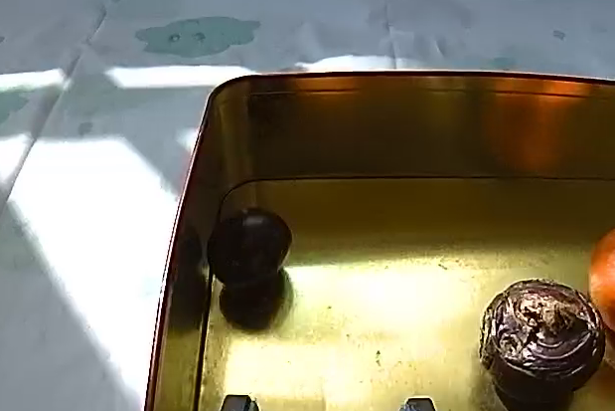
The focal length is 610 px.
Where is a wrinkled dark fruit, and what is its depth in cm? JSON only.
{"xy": [544, 342], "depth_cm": 16.2}
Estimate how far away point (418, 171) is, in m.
0.234
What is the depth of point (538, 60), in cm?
30.1
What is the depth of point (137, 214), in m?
0.227
